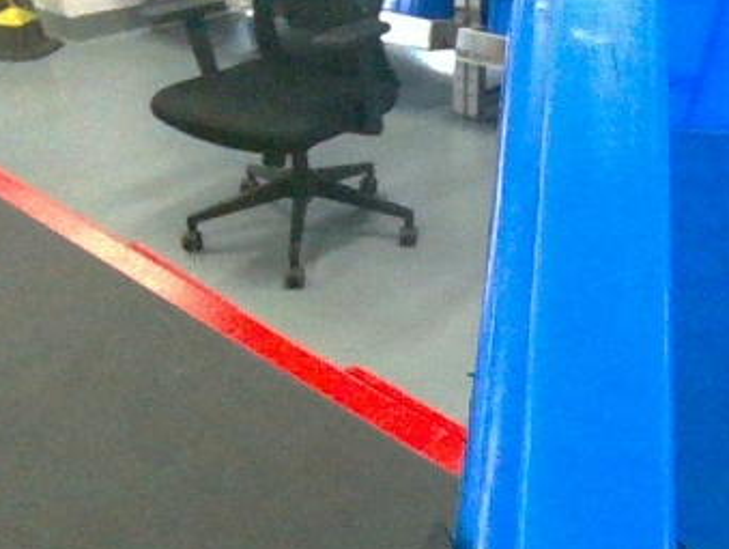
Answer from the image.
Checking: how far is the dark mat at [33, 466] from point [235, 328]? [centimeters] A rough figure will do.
21 centimeters
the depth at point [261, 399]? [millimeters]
582 millimeters
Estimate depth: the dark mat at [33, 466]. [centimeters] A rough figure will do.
54 centimeters
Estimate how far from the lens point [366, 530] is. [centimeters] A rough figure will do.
47 centimeters
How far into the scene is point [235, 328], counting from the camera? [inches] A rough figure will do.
28 inches
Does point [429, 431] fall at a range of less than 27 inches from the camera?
yes
